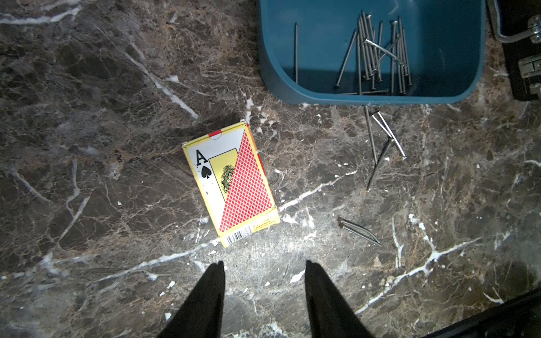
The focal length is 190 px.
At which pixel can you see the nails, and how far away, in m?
(377, 55), 0.242 m

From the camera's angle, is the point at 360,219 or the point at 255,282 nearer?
the point at 255,282

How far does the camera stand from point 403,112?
0.858 feet

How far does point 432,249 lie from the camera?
283 millimetres

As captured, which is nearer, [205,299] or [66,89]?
[205,299]

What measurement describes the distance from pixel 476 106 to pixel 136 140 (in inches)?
18.60

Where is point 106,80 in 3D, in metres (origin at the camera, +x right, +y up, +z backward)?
(-0.148, 0.073, -0.177)

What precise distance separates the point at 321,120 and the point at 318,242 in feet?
0.465

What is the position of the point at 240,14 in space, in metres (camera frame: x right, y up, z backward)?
(-0.027, 0.150, -0.203)

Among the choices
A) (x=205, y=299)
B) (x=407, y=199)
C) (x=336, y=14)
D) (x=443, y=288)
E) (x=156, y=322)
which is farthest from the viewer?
(x=443, y=288)

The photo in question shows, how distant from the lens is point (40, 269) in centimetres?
17.0

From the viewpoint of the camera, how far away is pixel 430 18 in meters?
0.243

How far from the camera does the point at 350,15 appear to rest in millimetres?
233

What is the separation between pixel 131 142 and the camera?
0.602 feet

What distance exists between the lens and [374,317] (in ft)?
0.859

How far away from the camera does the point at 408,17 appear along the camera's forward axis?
0.831ft

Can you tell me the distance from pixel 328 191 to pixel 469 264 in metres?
0.282

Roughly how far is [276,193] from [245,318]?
13.9cm
